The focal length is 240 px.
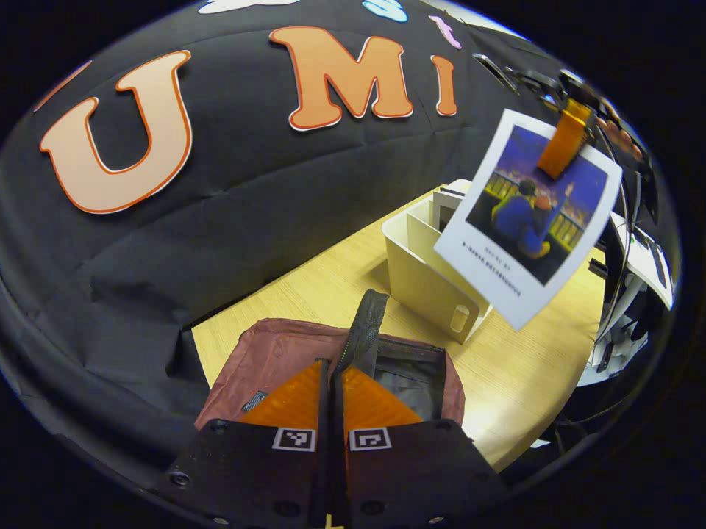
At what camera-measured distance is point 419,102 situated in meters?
0.493

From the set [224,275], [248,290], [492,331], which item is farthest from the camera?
[248,290]

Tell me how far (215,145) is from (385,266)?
501 millimetres

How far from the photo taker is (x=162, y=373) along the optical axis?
1.095ft

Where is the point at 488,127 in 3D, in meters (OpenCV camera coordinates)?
(0.714, -0.776, 0.844)

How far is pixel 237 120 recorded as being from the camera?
287 mm

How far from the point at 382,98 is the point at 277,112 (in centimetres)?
27.5

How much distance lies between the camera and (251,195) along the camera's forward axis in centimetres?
40.6

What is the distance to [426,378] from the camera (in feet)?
1.047

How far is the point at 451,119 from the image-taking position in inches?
25.13

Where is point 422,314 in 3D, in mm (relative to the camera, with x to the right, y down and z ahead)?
(151, 120, 478)

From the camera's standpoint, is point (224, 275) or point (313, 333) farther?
point (224, 275)

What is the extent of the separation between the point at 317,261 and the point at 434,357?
440mm

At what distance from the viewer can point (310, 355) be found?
336 mm

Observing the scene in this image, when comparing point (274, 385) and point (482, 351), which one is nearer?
point (274, 385)

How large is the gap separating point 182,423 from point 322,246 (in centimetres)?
65.4

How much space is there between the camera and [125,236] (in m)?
0.269

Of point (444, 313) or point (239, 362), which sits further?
point (444, 313)

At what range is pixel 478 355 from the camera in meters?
0.375

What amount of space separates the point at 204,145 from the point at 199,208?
133 millimetres

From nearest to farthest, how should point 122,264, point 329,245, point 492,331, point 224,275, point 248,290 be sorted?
point 122,264, point 492,331, point 224,275, point 248,290, point 329,245

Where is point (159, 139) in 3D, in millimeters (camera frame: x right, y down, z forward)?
(-286, -226, 218)

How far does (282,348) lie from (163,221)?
13.09 inches
